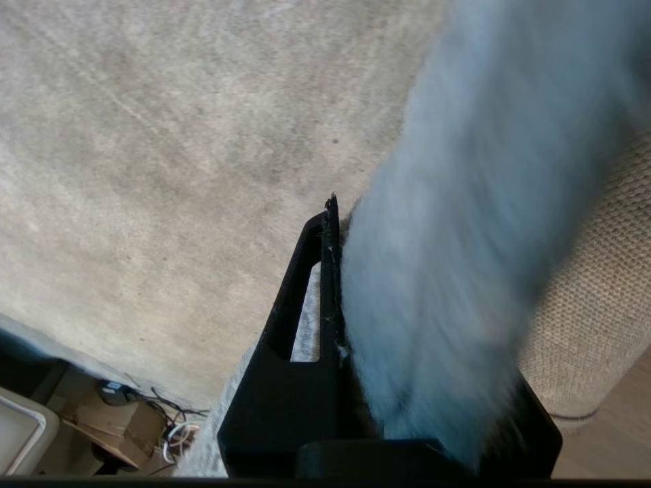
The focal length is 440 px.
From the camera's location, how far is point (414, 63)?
0.220 meters

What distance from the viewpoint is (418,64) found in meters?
0.220

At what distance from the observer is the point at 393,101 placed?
24.1cm

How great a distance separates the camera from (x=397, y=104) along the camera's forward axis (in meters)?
0.241
